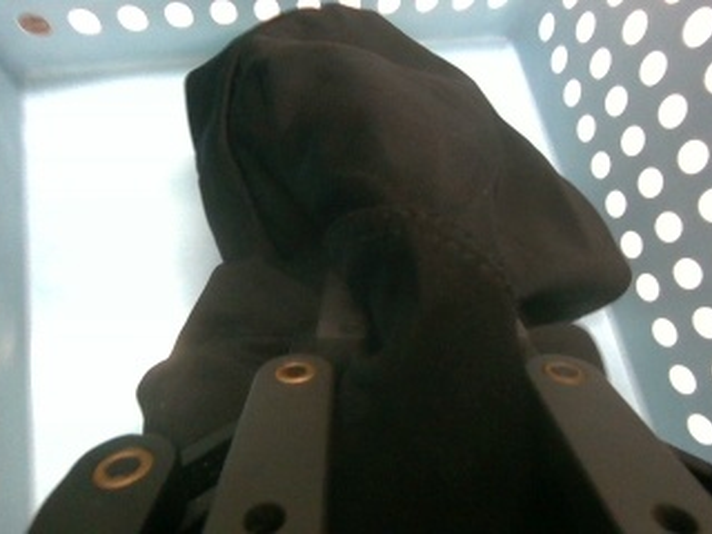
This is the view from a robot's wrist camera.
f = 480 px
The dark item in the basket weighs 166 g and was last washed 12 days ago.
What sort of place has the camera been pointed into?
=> It is pointed into a light blue plastic basket with round holes in its sides.
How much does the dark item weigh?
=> 166 g
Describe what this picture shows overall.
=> A crumpled piece of dark fabric sits in a light blue plastic container whose side has rows of round holes. Grey gripper parts with brass-coloured rings reach in from the bottom of the picture. The bottom of the container looks pale and brightly lit.
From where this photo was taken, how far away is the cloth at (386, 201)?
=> 96mm.
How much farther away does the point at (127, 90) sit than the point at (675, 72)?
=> 35mm.
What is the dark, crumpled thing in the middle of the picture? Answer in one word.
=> Cloth
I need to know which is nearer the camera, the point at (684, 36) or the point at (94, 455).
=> The point at (94, 455).
